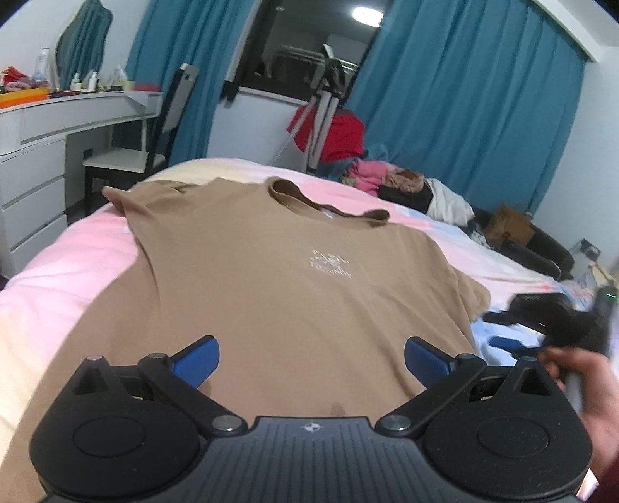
Which is farther out, the black chair at (154,136) or pixel (154,64)?
pixel (154,64)
At which pixel can you see a tan T-shirt, and how far away, in mm?
(279,278), 343 mm
At which pixel can you see the pastel bed, and how far away, in mm?
(70,271), 232 mm
